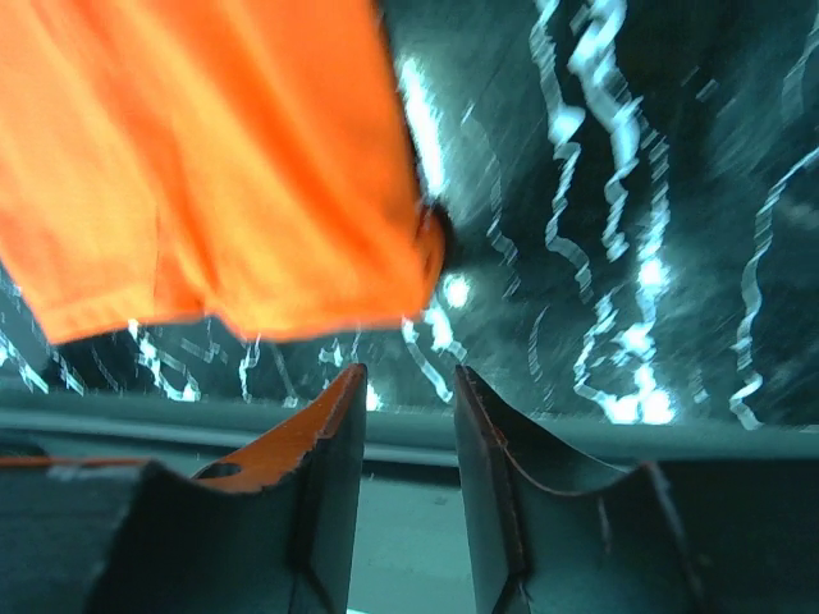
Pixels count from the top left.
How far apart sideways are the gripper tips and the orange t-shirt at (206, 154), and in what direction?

For the orange t-shirt at (206, 154): 6.5 centimetres left.

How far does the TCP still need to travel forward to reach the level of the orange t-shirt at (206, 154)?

Estimated 6.1 centimetres.

